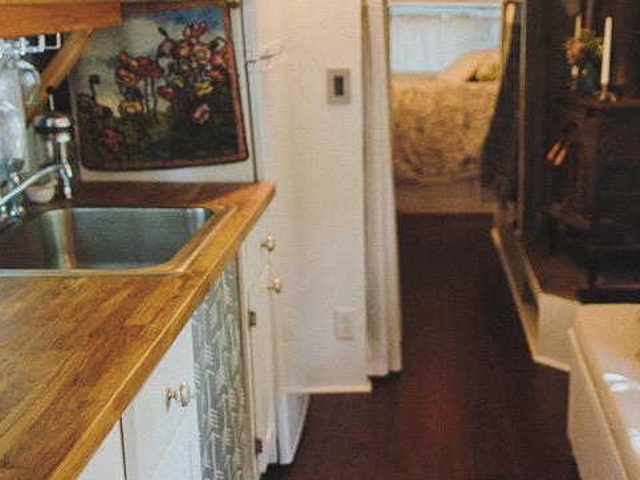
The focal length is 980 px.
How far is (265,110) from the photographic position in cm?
315

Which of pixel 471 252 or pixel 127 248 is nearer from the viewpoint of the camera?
pixel 127 248

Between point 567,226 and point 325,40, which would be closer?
point 325,40

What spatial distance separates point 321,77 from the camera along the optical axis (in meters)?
3.63

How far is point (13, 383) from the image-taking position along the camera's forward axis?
160 centimetres

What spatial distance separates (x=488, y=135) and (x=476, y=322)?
1681 mm

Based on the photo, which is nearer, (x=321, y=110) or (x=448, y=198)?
(x=321, y=110)

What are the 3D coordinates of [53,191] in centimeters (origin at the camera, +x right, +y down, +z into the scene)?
(-75, -14, 296)

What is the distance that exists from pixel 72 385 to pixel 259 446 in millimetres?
1499

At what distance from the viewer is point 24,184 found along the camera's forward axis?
8.98 feet

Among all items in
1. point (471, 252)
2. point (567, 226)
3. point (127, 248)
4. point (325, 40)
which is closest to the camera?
point (127, 248)

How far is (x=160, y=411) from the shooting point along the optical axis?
6.11 ft

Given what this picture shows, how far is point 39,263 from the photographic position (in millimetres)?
2848

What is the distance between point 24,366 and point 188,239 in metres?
1.13

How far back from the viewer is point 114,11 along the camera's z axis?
2884 millimetres

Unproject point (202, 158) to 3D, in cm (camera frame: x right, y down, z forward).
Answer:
(-36, -25, 316)

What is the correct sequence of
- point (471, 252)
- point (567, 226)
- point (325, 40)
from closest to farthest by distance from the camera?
point (325, 40) < point (567, 226) < point (471, 252)

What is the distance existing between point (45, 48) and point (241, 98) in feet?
1.91

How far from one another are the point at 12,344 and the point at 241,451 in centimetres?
100

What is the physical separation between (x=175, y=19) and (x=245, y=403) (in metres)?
1.17

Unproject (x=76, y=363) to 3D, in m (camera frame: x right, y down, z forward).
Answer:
(-0.39, 0.20, 1.67)

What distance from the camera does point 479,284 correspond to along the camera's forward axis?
5265mm

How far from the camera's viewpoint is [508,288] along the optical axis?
5161 mm
